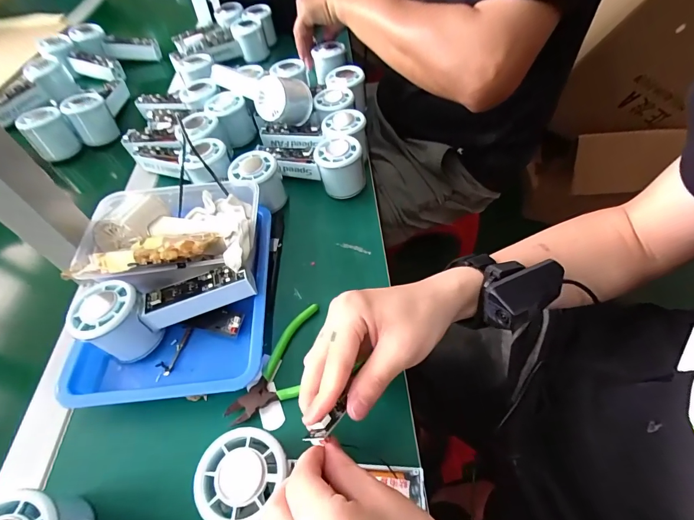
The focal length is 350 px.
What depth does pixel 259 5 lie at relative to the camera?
2.214 feet

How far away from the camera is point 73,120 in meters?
0.52

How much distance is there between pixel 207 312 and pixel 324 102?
1.058 ft

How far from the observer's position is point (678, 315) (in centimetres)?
31.0

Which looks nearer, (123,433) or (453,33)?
(123,433)

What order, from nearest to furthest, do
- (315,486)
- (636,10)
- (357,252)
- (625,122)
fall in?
(315,486)
(357,252)
(636,10)
(625,122)

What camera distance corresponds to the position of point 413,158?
2.169 ft

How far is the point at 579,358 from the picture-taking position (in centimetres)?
33.8

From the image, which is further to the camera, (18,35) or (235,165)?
(18,35)

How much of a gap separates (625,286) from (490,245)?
1.07 m

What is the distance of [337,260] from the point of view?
0.40 metres

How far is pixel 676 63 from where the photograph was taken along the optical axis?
926 millimetres

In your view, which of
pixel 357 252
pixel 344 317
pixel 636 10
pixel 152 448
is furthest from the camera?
pixel 636 10

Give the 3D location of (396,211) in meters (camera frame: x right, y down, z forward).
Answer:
(0.092, -0.090, 0.660)

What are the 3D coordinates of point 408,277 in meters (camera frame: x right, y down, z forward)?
(0.172, 0.049, 0.988)

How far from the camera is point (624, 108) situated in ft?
3.34

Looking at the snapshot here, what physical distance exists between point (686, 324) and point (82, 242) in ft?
1.82

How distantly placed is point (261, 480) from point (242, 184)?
0.942 ft

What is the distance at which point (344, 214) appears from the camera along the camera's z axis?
1.438 feet

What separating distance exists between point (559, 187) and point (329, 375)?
127.8 cm

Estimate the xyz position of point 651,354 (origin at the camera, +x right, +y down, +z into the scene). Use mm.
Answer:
(264, 82, 307)

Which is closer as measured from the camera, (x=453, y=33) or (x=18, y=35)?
(x=453, y=33)

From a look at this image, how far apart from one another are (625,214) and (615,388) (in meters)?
0.16
